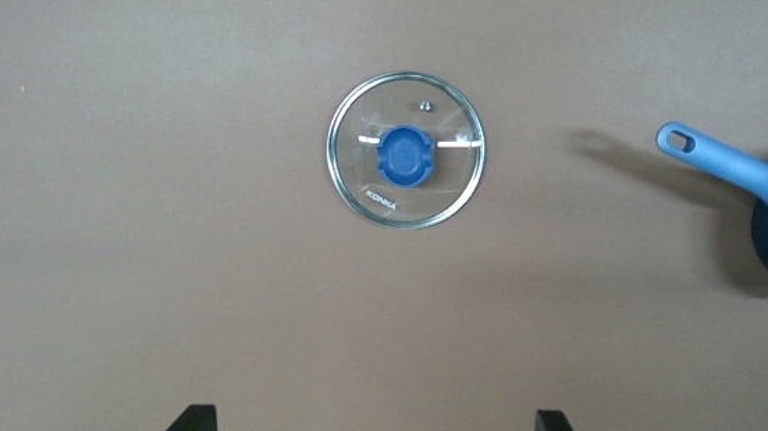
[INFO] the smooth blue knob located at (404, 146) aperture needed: 5 cm
